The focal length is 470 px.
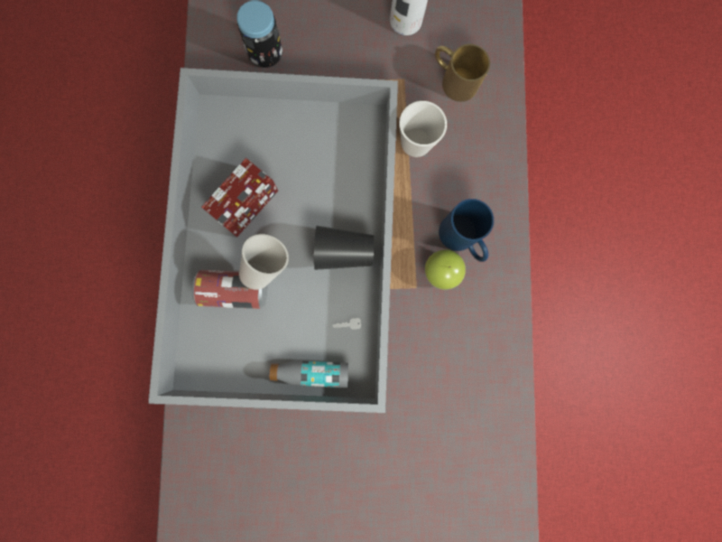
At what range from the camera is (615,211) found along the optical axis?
5.140ft

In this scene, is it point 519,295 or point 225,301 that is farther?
point 519,295

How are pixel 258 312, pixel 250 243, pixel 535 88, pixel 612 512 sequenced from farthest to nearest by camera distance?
pixel 535 88 > pixel 612 512 > pixel 258 312 > pixel 250 243

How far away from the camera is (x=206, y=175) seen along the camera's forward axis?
91.3 centimetres

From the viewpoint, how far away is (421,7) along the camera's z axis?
88.4 cm

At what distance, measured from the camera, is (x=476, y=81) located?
877mm

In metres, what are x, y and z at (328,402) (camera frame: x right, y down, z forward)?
(-0.056, 0.225, 0.804)

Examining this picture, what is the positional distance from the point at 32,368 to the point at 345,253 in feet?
3.97

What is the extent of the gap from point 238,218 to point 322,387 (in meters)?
0.35

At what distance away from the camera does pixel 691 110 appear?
1617 mm

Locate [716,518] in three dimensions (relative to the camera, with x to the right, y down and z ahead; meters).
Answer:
(1.107, 0.769, 1.463)

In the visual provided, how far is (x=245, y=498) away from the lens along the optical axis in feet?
2.79

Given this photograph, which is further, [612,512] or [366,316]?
[612,512]

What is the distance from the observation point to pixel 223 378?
0.87 metres

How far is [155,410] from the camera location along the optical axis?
4.742 ft

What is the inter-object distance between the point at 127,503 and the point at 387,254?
47.02 inches

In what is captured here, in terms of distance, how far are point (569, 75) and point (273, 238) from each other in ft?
4.43
